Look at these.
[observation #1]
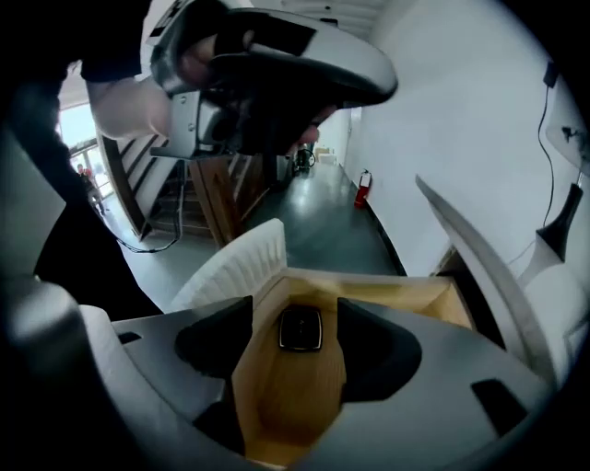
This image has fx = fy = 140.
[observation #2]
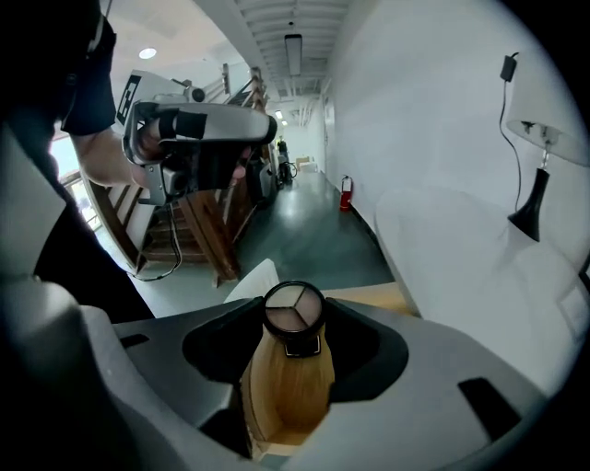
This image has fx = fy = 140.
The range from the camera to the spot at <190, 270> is 1.108 meters.
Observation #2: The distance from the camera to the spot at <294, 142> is 3.967 meters.
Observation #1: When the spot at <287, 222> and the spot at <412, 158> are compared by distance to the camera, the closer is the spot at <412, 158>.
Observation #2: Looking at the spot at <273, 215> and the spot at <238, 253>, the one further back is the spot at <273, 215>.
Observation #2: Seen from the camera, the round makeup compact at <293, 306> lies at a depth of 0.088 meters.
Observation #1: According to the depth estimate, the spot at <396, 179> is 0.978 meters from the camera.
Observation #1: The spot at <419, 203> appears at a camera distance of 0.697 meters.
